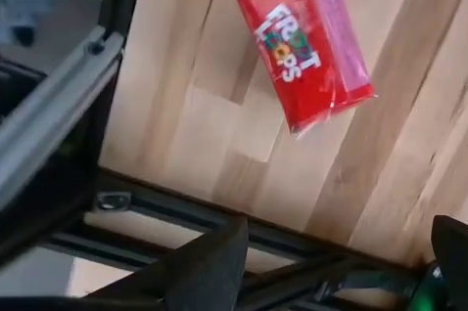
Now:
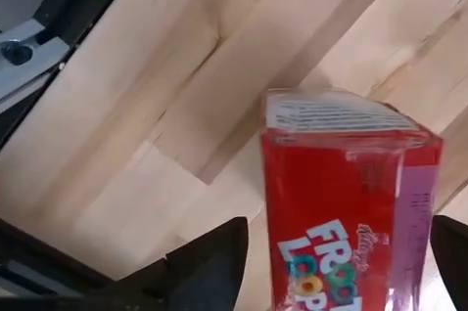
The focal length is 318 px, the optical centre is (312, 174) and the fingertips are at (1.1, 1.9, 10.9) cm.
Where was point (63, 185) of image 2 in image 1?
[149, 137]
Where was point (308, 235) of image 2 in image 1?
[269, 18]
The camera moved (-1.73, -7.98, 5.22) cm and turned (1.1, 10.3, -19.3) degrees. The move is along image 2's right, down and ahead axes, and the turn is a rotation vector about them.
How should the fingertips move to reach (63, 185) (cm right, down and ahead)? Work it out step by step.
In image 1: (149, 137)
Lens distortion: small
Corrected for the turn = (149, 137) rotated by (-1.1, -10.3, 19.3) degrees = (95, 72)
Disparity in y = 72 - 185 = -113 px
Pixels from centre = 72 - 174 = -102 px
Depth = (focal length × move down - pixels from centre × move ahead) / disparity = (318 × (-7.98) - (-102) × 5.22) / (-113) = (-2537.64 - (-532.44)) / (-113) = -2005.2 / (-113) = 17.7 cm
Right of the camera ≈ -14.1 cm
Down from the camera ≈ 0.6 cm
Offset = (right, down, depth) - fingertips = (-14.1, 0.6, 17.7) - (1.1, 1.9, 10.9) = (-15.2, -1.3, 6.8) cm
Between the fingers? no
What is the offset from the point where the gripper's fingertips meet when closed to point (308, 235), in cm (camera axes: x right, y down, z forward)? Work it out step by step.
In image 1: (269, 18)
Lens distortion: small
Corrected for the turn = (269, 18) rotated by (-1.1, -10.3, 19.3) degrees = (266, 6)
Disparity in y = 6 - 235 = -229 px
Pixels from centre = 6 - 174 = -168 px
Depth = (focal length × move down - pixels from centre × move ahead) / disparity = (318 × (-7.98) - (-168) × 5.22) / (-229) = (-2537.64 - (-876.96)) / (-229) = -1660.68 / (-229) = 7.3 cm
Right of the camera = (x - centre x) × depth / focal length = (308 - 312) × 7.3 / 318 = -0.1 cm
Down from the camera = (y - centre y) × depth / focal length = (235 - 174) × 7.3 / 318 = 1.4 cm
Offset = (right, down, depth) - fingertips = (-0.1, 1.4, 7.3) - (1.1, 1.9, 10.9) = (-1.2, -0.5, -3.6) cm
Between the fingers? maybe
